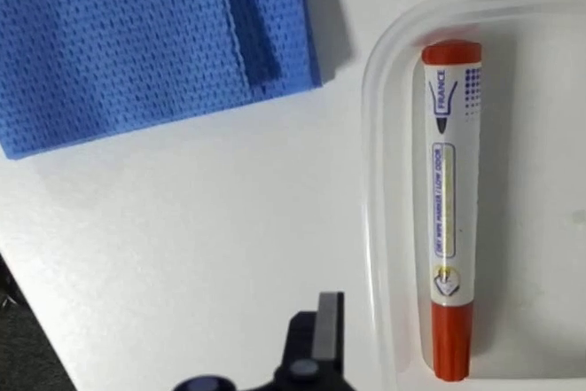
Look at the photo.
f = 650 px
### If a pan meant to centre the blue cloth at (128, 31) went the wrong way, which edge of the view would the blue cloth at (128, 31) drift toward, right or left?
left

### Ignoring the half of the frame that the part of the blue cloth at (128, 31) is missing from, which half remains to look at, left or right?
left

